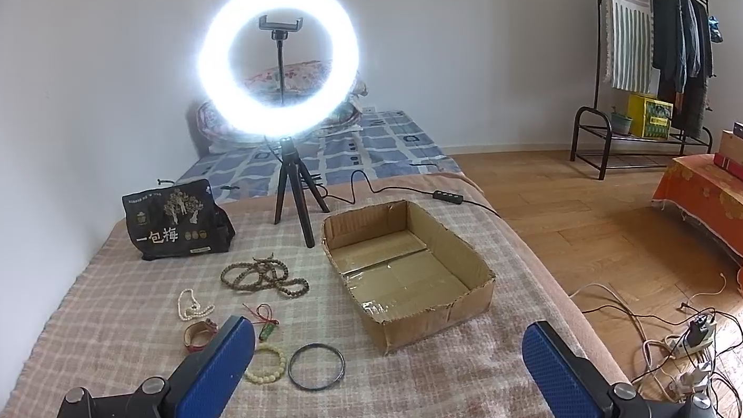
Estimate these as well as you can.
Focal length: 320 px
The real width of the cardboard box at pixel column 413, row 280 is roughly 18 cm.
The clothes rack at pixel column 603, row 132 lies at a distance from the cardboard box at pixel column 413, row 280 of about 181 cm.
